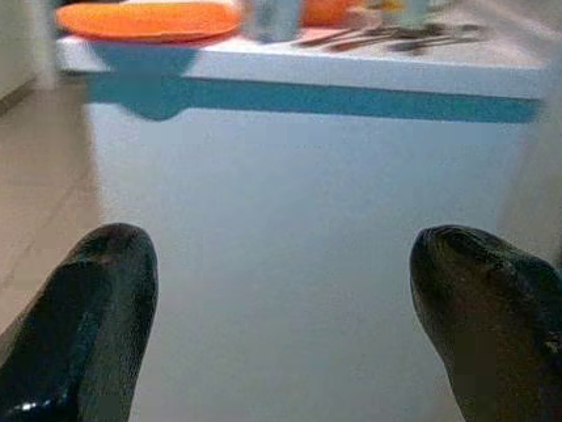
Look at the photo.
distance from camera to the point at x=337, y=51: 0.630 meters.
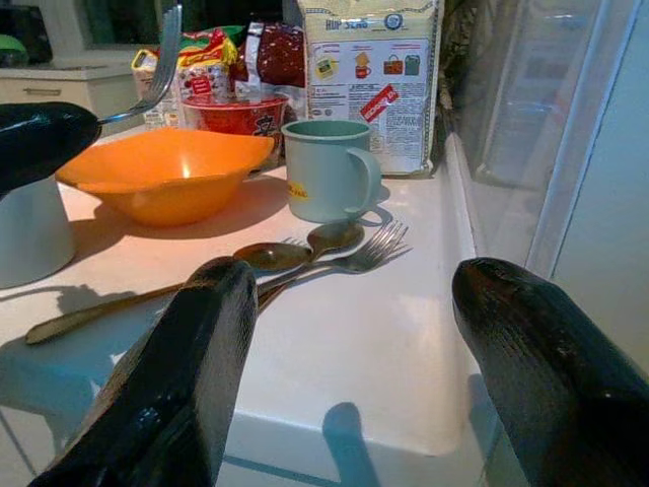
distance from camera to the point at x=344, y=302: 0.263 meters.
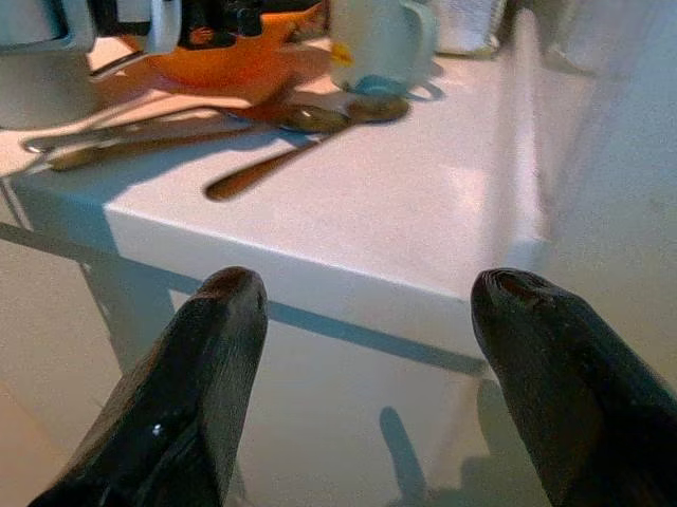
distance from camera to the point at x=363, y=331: 0.223 meters.
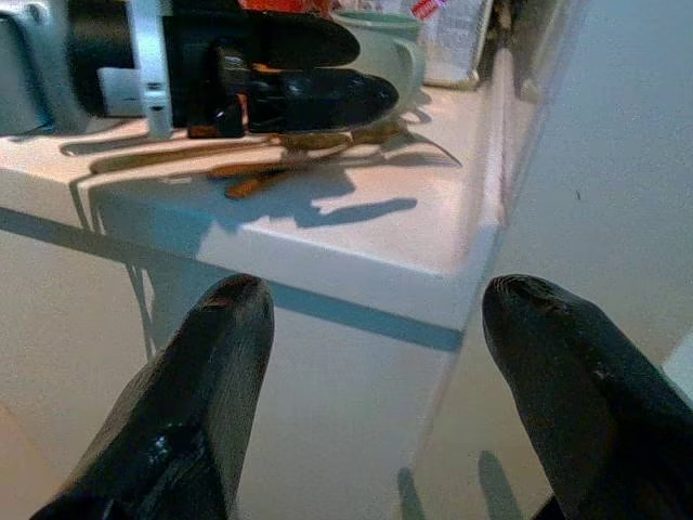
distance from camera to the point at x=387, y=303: 0.244 meters.
